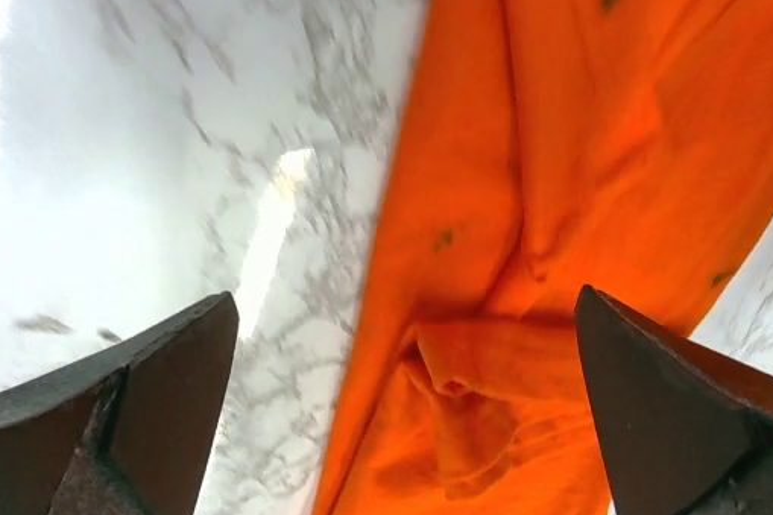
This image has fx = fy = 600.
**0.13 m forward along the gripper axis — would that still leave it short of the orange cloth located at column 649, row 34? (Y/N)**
N

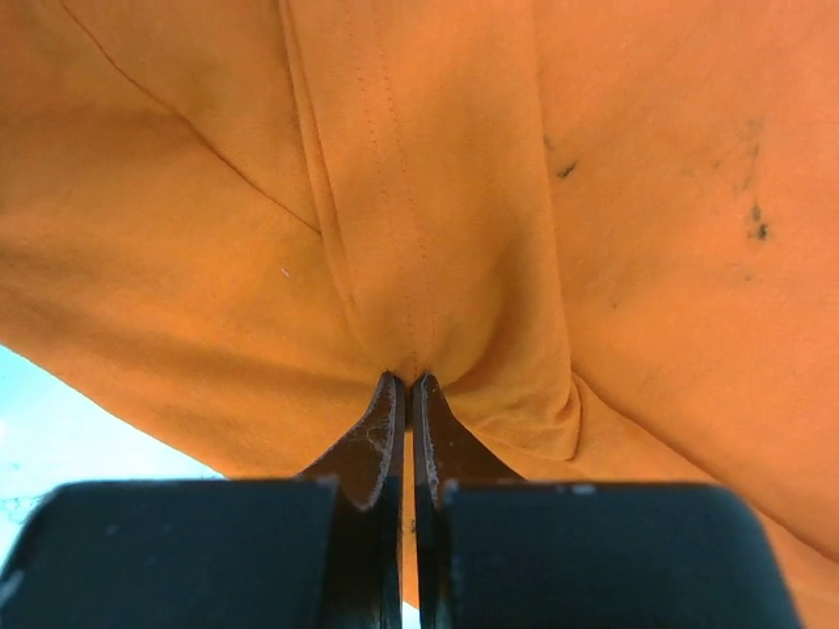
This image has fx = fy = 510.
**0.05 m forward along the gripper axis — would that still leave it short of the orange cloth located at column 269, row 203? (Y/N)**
N

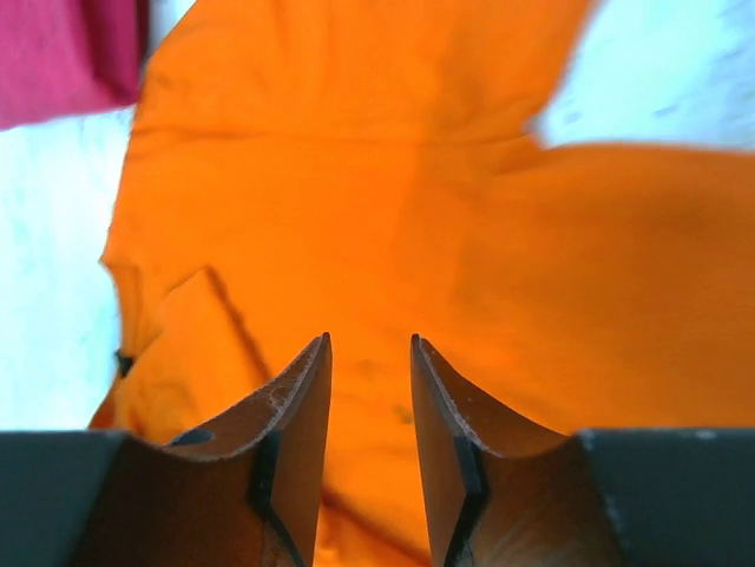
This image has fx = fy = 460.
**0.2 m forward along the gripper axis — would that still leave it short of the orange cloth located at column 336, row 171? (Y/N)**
N

